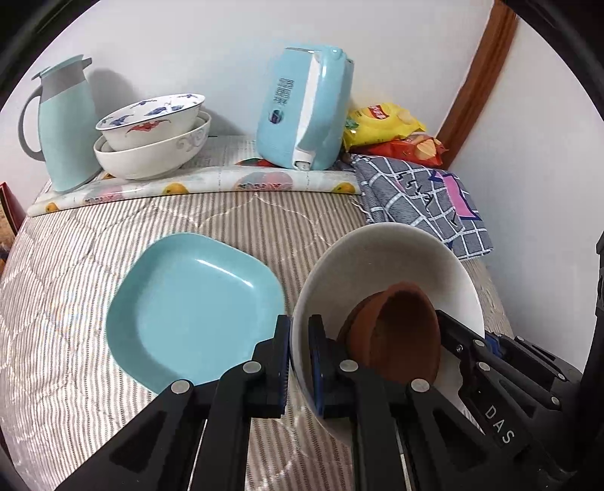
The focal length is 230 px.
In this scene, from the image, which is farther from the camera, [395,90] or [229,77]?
[395,90]

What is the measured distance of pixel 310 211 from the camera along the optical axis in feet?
1.037

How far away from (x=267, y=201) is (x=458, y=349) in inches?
11.11

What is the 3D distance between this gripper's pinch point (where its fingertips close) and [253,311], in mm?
85

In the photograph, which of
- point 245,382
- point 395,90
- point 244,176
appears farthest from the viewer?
point 395,90

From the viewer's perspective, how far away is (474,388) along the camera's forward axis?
0.235 feet

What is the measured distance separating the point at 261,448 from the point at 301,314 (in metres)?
0.148

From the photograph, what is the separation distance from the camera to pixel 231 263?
20.9cm

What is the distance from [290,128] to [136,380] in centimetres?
34.2

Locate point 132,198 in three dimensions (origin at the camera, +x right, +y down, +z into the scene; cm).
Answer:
(-23.6, -9.2, 26.0)

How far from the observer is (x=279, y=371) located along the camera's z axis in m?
0.079

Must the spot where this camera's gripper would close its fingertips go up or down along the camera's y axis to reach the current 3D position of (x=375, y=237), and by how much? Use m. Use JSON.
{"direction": "up", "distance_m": 0.049}

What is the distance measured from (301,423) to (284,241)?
199mm

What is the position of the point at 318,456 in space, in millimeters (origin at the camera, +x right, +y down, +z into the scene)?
(17, 170, 151)

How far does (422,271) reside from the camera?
139 millimetres

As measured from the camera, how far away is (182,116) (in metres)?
0.231

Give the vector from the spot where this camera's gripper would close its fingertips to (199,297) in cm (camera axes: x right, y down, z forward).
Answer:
(-9.1, -0.3, 6.9)

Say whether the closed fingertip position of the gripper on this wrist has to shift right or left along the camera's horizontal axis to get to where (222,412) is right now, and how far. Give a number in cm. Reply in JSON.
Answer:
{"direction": "left", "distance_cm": 2.2}

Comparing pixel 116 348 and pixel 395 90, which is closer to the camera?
pixel 116 348

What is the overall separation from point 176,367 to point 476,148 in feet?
2.395

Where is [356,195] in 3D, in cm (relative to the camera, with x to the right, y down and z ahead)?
(9.5, -11.0, 36.2)

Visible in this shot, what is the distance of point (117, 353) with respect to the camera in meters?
0.130

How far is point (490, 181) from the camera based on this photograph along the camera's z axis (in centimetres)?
40.3

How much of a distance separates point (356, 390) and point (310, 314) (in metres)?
0.048

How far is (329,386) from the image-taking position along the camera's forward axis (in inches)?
2.84

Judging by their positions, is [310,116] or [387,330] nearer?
[387,330]

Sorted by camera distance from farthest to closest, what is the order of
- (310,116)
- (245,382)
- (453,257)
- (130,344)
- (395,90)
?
(395,90), (310,116), (130,344), (453,257), (245,382)
